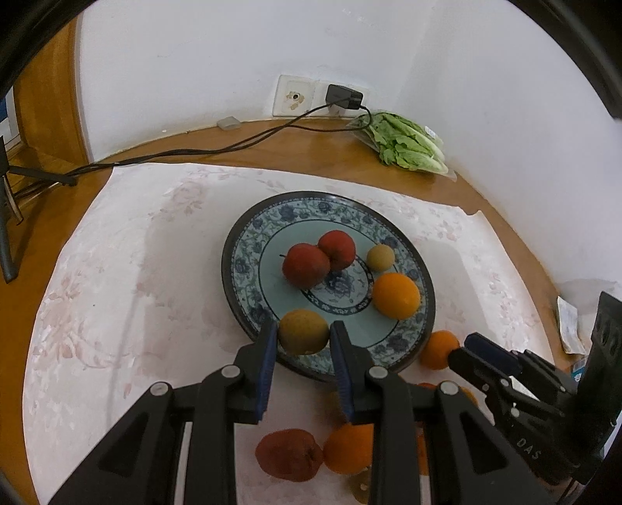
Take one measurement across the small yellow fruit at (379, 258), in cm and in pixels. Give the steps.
Physical size ≈ 2.6 cm
Endpoints: (368, 266), (393, 249)
Apparent size = √((393 - 368)² + (266 - 249)²) = 30 px
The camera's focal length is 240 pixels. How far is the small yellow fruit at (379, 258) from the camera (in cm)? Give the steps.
Distance from the camera = focal length · physical size / apparent size = 240 · 2.6 / 30 = 20.8 cm
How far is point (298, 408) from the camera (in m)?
0.13
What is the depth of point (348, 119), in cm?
49.2
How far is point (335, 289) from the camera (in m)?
0.18
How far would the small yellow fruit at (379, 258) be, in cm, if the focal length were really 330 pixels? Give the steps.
Distance from the camera = focal length · physical size / apparent size = 330 · 2.6 / 30 = 28.6 cm
